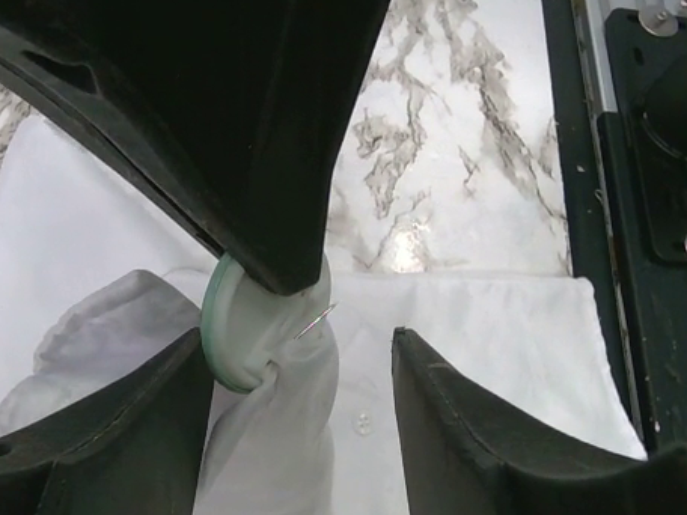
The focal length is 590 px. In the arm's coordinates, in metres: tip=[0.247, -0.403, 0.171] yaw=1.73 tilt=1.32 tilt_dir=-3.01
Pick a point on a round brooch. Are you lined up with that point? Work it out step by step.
Round brooch: pixel (235, 330)
Going straight down, the gripper lands at: (301, 343)
Offset right in the picture: about -0.016 m
Offset up in the picture: about -0.004 m
Picture right, in the arm's axes = (cos(yaw), sin(yaw)) = (cos(1.73), sin(1.73)) = (-0.159, 0.987)
Picture up, in the arm's axes = (-sin(yaw), cos(yaw)) = (-0.987, -0.159)
Move = offset right * picture right + offset up * picture up = -0.016 * (-0.159, 0.987) + (-0.004) * (-0.987, -0.159) = (0.006, -0.015) m
New position = tip + move = (0.247, -0.403) + (0.006, -0.015) = (0.253, -0.418) m
Distance to move = sqrt(0.006^2 + (-0.015)^2) = 0.016 m
Lined up (within 0.02 m)? 0.016 < 0.02, so yes
